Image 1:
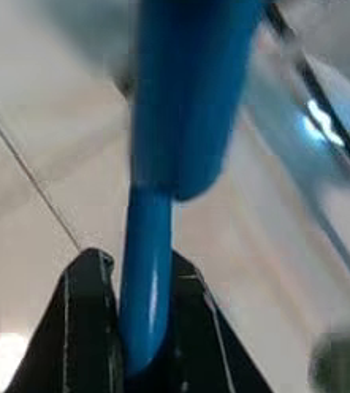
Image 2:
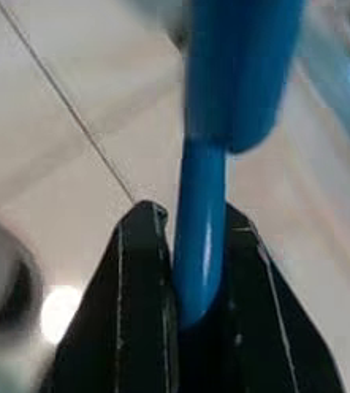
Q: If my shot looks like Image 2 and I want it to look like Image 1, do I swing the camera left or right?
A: right
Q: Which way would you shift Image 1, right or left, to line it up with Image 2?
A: right
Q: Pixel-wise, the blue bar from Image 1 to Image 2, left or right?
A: right
